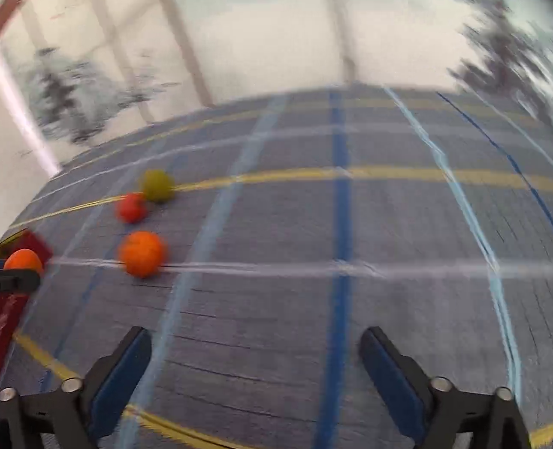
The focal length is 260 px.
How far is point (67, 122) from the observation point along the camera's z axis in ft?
3.799

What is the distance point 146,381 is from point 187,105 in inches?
40.38

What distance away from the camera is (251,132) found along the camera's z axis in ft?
1.169

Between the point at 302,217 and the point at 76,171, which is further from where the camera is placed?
the point at 76,171

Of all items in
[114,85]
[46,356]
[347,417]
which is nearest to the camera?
[347,417]

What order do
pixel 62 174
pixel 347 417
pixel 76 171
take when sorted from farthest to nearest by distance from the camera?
pixel 62 174, pixel 76 171, pixel 347 417

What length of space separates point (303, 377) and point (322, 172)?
0.586 ft

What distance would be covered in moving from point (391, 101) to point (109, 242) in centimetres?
44.1

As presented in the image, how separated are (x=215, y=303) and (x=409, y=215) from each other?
148 mm

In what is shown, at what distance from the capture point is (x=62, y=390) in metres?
0.047

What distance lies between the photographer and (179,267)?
0.187m

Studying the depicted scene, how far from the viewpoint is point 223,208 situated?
0.754 feet

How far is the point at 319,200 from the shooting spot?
20.9 centimetres

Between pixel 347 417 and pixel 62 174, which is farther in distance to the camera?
pixel 62 174

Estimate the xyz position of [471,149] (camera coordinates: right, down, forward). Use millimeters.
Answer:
(219, -90, 229)

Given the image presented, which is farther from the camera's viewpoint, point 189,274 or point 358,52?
point 358,52

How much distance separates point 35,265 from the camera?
0.736 ft

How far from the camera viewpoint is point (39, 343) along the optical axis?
151 millimetres

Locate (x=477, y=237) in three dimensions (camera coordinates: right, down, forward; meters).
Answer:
(0.142, 0.005, 0.147)

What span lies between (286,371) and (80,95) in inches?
64.36

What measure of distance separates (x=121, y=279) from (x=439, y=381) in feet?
0.736

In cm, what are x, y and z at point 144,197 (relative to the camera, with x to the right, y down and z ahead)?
(-13.7, -3.1, 25.2)

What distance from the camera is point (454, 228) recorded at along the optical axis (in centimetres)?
15.8
